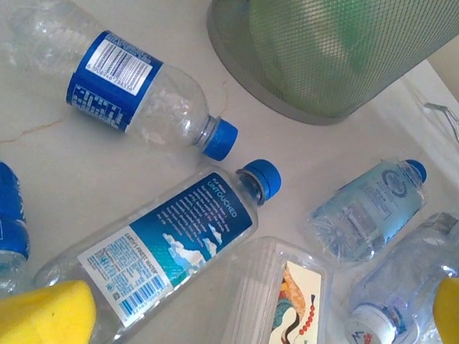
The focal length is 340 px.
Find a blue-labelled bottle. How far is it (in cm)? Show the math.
Pixel: (354, 225)
Edge pixels: (349, 183), (396, 234)
Size in pixels = √((396 − 349)² + (234 − 183)²) = 69 px
Actual size ≈ 5.4 cm
Depth = focal length × actual size / size in pixels = 340 × 5.4 / 69 = 26.6 cm
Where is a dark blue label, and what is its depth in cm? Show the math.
Pixel: (114, 75)
Edge pixels: (92, 115), (130, 45)
Size in pixels = √((130 − 92)² + (115 − 45)²) = 80 px
Actual size ≈ 5.3 cm
Depth = focal length × actual size / size in pixels = 340 × 5.3 / 80 = 22.5 cm
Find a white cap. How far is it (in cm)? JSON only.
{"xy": [370, 329], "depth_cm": 23.1}
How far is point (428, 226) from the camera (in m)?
0.31
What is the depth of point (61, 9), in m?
0.21
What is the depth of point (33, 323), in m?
0.07
